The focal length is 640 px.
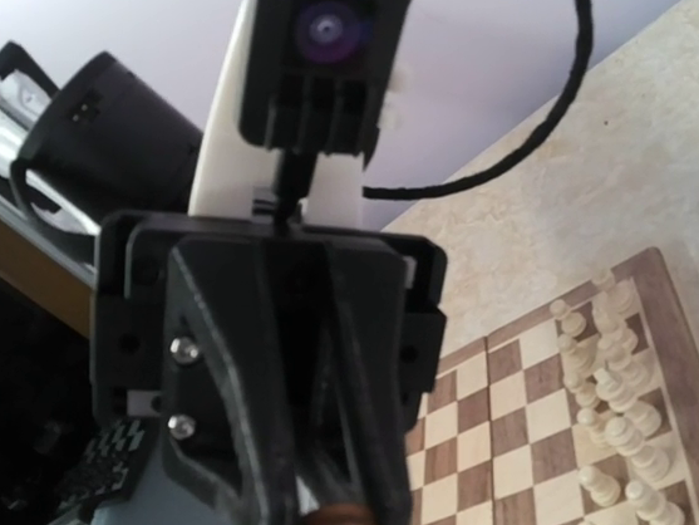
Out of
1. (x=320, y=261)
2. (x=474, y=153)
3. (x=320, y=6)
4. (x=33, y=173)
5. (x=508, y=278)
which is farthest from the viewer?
(x=474, y=153)

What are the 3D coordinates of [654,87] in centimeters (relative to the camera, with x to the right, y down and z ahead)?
(29.0, -16.7, 56.4)

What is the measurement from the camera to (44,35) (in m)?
0.73

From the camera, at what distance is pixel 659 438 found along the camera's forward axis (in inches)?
12.61

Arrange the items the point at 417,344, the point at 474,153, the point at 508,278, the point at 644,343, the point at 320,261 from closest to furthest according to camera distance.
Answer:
the point at 320,261 < the point at 417,344 < the point at 644,343 < the point at 508,278 < the point at 474,153

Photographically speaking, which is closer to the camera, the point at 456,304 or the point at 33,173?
the point at 33,173

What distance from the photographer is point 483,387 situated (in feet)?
1.48

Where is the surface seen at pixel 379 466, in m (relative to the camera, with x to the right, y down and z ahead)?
(0.005, 0.037, 0.112)

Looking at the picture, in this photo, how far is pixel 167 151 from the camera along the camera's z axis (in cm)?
22.7

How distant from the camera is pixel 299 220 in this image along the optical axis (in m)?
0.20

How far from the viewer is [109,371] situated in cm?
17.3

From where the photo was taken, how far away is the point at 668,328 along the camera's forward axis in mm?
362

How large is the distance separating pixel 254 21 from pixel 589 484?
0.28 m

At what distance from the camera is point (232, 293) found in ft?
0.46

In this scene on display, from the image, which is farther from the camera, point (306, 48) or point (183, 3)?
point (183, 3)

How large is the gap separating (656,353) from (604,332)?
0.147 ft

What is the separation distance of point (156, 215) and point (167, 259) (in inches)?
0.91

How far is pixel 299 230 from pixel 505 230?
451mm

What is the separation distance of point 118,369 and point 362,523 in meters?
0.10

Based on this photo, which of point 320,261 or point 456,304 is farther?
point 456,304

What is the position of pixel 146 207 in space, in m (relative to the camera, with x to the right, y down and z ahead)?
(-0.074, -0.020, 0.227)

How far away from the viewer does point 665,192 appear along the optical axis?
18.49 inches

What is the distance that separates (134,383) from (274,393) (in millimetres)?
75
